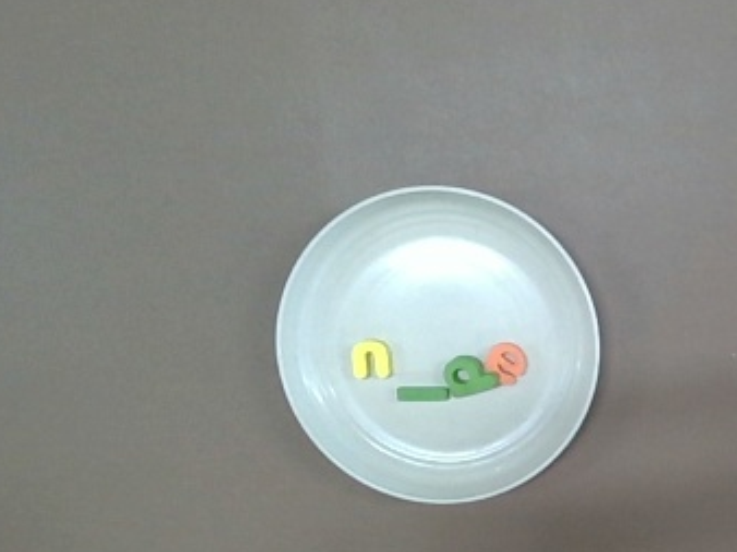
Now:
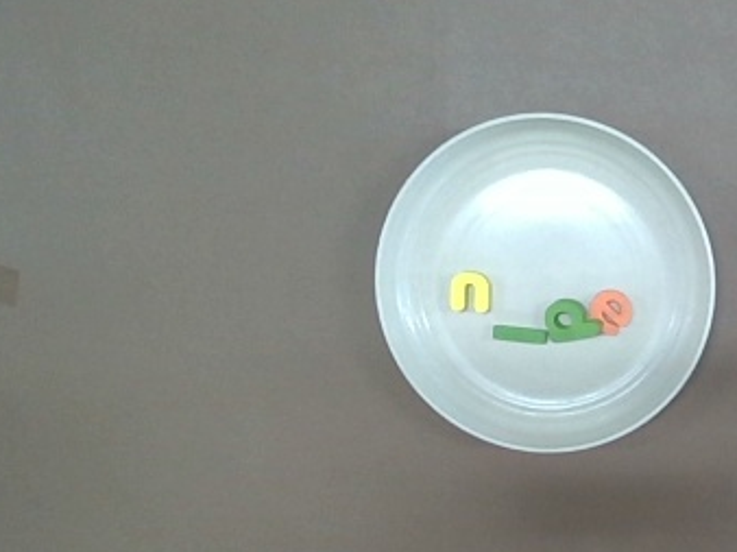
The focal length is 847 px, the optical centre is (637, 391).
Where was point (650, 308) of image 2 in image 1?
[543, 356]
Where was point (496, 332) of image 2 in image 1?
[400, 394]
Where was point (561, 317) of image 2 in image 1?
[459, 373]
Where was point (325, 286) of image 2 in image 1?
[234, 368]
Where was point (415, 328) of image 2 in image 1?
[323, 399]
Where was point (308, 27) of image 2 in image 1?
[191, 129]
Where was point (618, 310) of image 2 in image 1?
[512, 361]
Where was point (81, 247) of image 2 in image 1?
out of view
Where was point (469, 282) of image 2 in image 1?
[369, 350]
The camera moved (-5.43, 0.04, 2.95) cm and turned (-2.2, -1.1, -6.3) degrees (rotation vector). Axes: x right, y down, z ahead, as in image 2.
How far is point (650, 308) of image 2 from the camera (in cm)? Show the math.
Same point in image 1: (543, 356)
Lens distortion: small
With the camera's turn undone = (543, 356) rotated by (2.2, 1.1, 6.3) degrees = (565, 314)
Shift in x = 565 − 650 = -85 px
Pixels from centre = 565 − 637 = -72 px
Depth = (focal length × move right − pixels from centre × move ahead) / shift = (847 × (-5.43) − (-72) × 2.95) / (-85) = (-4599.21 − (-212.4)) / (-85) = -4386.81 / (-85) = 51.6 cm
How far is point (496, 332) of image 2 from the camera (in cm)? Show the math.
Same point in image 1: (400, 394)
Lens distortion: small
With the camera's turn undone = (400, 394) rotated by (2.2, 1.1, 6.3) degrees = (420, 337)
Shift in x = 420 − 496 = -76 px
Pixels from centre = 420 − 637 = -217 px
Depth = (focal length × move right − pixels from centre × move ahead) / shift = (847 × (-5.43) − (-217) × 2.95) / (-76) = (-4599.21 − (-640.15)) / (-76) = -3959.06 / (-76) = 52.1 cm
